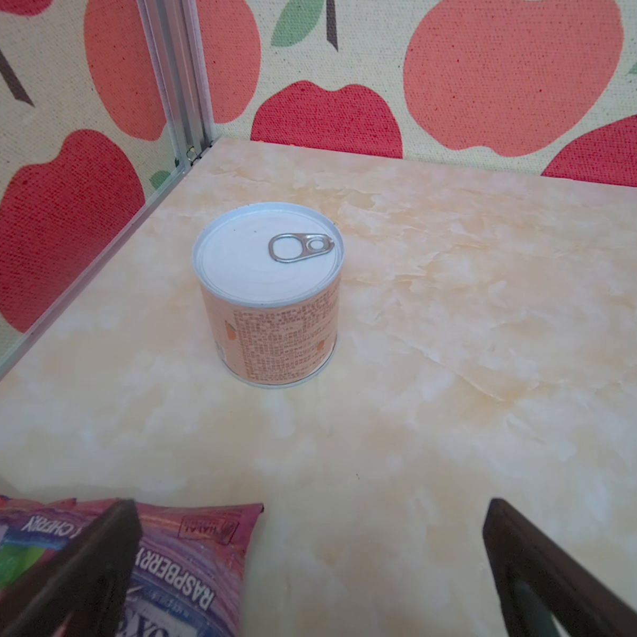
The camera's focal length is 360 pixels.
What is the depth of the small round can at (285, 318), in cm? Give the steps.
True size ~ 9.5 cm
Endpoints: (254, 204), (303, 380)
Size in the image = sqrt((303 - 254)**2 + (380 - 204)**2) = 183 px
Distance = focal length * true size / size in the image = 360 * 9.5 / 183 = 18.7 cm
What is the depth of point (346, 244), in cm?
28.0
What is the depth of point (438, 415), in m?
0.186
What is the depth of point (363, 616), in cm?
13.3
